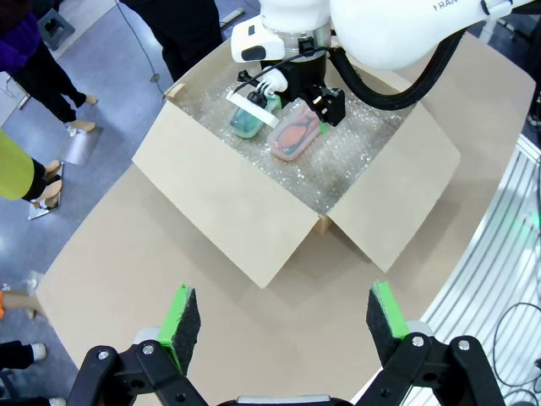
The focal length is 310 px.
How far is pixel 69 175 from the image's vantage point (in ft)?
5.723

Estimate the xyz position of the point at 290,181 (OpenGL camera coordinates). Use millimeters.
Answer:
(34, 45, -520)

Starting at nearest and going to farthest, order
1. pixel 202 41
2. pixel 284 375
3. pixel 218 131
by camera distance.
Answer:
pixel 284 375 → pixel 218 131 → pixel 202 41

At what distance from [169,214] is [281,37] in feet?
1.184

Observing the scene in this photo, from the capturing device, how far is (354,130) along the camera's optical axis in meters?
0.536

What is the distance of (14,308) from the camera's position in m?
1.206

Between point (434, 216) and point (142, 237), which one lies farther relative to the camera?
point (142, 237)

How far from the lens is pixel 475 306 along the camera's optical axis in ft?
1.768

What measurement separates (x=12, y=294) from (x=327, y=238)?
67.40 inches

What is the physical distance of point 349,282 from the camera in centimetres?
46.3

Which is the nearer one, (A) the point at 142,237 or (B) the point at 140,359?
(B) the point at 140,359

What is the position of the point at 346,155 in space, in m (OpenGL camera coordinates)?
(0.133, 0.092, -0.522)

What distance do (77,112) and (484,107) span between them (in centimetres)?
246.1

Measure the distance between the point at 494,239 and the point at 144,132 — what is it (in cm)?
182.7

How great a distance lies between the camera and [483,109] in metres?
0.527

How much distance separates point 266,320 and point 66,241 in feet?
5.506

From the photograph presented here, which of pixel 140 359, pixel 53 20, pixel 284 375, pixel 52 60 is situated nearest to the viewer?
pixel 140 359

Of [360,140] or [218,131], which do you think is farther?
[218,131]

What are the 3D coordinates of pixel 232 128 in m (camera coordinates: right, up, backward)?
(-0.073, 0.150, -0.571)

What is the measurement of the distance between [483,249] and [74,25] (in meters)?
3.850

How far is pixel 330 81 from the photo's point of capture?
56.1 centimetres

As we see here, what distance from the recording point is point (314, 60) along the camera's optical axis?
1.230 feet

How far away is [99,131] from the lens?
182.4cm
